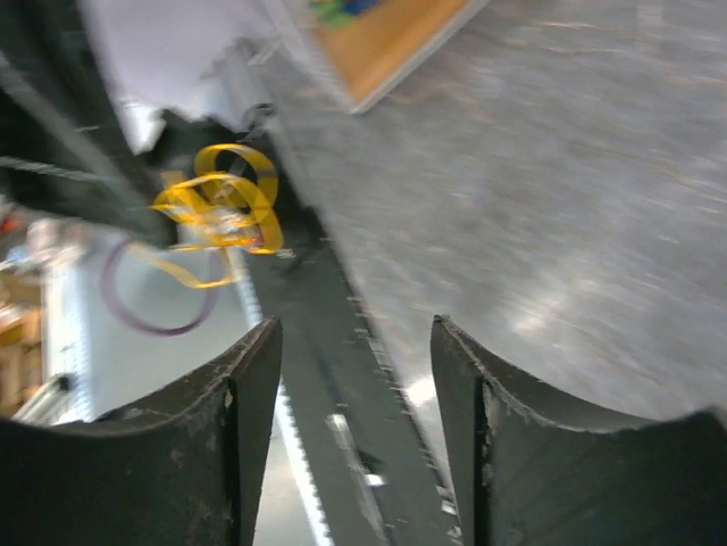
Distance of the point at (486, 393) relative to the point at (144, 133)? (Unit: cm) 41.4 cm
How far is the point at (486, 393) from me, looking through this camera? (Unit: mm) 87 mm
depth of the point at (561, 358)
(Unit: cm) 30.2 cm
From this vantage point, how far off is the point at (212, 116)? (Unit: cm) 40.6 cm
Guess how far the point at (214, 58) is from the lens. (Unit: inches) 26.7 in
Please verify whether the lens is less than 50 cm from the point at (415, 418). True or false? True
